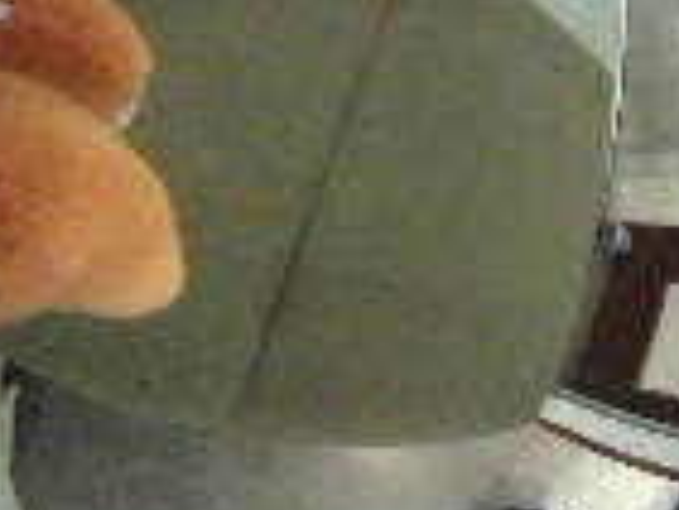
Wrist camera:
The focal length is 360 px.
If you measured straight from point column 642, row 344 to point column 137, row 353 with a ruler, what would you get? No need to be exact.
Roughly 1.62m
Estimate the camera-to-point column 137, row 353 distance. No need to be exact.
Roughly 0.35m
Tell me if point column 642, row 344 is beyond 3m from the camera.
Nope
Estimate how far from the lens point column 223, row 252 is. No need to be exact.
Roughly 0.36m
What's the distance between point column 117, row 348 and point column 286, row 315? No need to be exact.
Roughly 0.17m
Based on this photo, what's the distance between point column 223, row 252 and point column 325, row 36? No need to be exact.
Roughly 0.26m
